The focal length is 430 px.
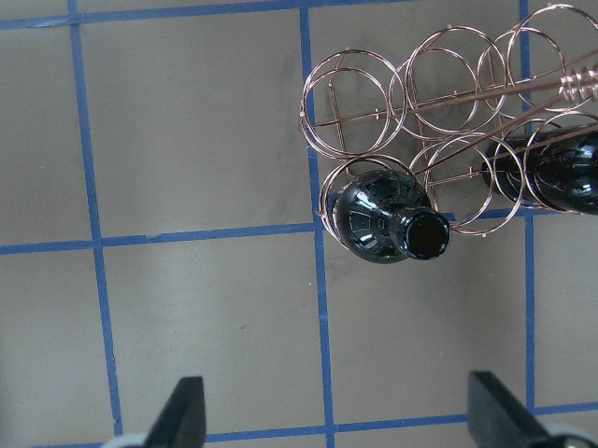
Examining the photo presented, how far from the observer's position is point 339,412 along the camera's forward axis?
506 mm

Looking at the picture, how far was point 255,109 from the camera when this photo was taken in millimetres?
468

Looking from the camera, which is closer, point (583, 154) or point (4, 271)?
point (583, 154)

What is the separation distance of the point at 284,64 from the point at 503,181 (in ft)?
0.84

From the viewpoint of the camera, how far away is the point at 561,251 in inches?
19.37

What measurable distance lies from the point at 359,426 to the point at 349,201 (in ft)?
1.05

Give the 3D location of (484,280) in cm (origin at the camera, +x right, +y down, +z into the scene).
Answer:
(20.6, 6.8, 49.3)

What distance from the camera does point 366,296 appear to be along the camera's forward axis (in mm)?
492

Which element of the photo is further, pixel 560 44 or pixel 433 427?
pixel 433 427

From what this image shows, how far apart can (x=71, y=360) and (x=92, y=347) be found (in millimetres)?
30

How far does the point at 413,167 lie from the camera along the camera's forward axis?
477 mm

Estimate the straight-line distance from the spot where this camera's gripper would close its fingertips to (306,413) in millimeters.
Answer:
383

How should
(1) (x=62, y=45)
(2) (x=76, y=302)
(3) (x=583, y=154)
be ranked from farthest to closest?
(2) (x=76, y=302), (1) (x=62, y=45), (3) (x=583, y=154)

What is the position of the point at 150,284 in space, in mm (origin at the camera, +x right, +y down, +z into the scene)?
(-172, 71, 485)

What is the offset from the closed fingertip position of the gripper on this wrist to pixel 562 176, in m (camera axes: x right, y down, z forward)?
(0.191, -0.095, 0.176)

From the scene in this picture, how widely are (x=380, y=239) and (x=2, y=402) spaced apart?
489mm

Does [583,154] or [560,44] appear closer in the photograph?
[583,154]

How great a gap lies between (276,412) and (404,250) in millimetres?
354

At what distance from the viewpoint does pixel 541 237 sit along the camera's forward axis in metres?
0.49

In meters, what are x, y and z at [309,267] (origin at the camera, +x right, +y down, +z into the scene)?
(0.006, 0.052, 0.487)

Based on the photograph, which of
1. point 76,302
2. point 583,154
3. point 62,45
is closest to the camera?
point 583,154

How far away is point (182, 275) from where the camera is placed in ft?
1.59

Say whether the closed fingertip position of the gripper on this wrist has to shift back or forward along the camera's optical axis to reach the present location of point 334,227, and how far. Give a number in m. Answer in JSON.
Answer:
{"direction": "forward", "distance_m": 0.205}

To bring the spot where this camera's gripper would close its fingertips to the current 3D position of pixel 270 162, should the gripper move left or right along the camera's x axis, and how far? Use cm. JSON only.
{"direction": "left", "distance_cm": 4.8}

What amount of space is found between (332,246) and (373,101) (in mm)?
166

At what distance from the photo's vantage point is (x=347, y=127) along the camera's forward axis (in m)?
0.47

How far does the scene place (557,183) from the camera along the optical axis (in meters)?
0.34
